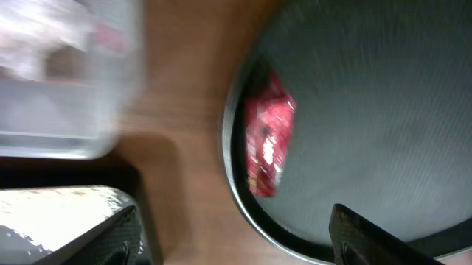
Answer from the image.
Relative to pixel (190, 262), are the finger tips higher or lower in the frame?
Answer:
Higher
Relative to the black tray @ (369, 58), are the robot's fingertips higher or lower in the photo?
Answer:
Lower
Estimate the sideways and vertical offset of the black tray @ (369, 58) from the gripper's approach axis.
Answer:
Right by 11.2cm, up by 4.1cm
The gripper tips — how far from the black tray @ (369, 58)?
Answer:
18.0cm
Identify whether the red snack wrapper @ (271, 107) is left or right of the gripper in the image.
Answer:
Right
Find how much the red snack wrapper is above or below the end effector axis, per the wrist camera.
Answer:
Up by 0.9cm
